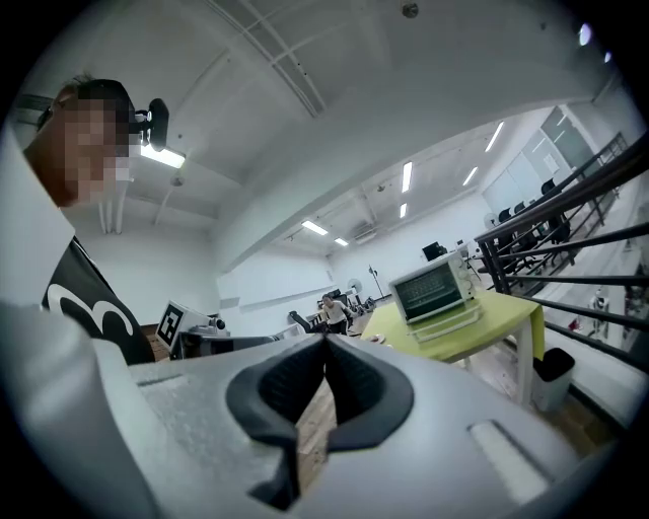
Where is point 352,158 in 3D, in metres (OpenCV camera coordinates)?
(0.331, -1.191, 1.606)

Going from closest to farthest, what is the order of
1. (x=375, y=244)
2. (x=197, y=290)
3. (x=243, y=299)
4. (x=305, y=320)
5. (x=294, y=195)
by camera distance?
(x=294, y=195), (x=197, y=290), (x=243, y=299), (x=305, y=320), (x=375, y=244)

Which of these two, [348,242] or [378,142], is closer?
[378,142]

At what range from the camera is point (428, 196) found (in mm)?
5321

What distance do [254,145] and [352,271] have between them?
590.3cm

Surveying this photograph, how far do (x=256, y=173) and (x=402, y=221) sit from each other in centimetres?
556.0

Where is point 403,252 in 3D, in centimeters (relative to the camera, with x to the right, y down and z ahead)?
(323.8, -25.8, 588.6)

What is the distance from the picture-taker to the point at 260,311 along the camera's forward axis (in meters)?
3.350

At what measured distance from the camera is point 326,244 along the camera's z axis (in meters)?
6.486

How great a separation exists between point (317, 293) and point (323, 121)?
512.6cm

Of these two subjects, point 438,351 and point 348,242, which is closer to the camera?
point 438,351

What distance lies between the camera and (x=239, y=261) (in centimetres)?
252.9

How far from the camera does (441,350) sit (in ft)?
1.381

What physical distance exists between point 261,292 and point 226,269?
48.06 inches

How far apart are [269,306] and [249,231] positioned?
215.7cm

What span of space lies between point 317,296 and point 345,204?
3.390 metres

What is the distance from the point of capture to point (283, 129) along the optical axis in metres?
1.883

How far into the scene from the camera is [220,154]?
71.34 inches

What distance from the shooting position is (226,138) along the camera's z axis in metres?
1.634

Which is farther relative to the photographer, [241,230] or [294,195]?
[241,230]

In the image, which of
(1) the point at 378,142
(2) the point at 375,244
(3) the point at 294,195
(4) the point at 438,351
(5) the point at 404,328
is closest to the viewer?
(4) the point at 438,351

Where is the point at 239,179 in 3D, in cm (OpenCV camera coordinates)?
(-145.5, -136.7, 226.8)

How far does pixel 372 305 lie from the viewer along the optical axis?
234.01 inches
